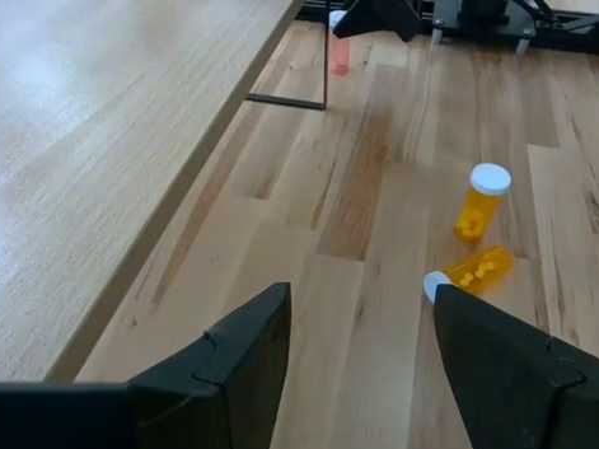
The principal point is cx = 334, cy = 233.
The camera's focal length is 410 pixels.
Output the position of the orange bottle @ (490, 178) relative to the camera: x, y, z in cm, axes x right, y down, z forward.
(11.0, -3.8, 28.8)
